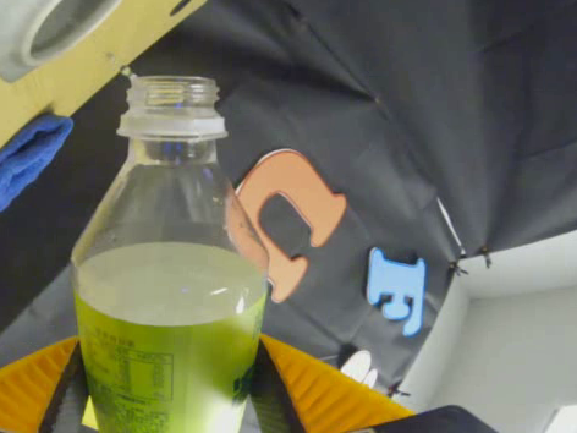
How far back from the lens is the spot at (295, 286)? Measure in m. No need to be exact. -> That's 0.88 meters.
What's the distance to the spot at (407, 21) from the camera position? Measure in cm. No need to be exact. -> Estimated at 70 centimeters.
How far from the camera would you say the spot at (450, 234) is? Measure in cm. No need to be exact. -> 136 centimeters from the camera.
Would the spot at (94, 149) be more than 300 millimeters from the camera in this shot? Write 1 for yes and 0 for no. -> 1
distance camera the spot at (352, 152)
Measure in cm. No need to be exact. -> 97 centimeters from the camera.
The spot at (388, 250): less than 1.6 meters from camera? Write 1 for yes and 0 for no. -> 1
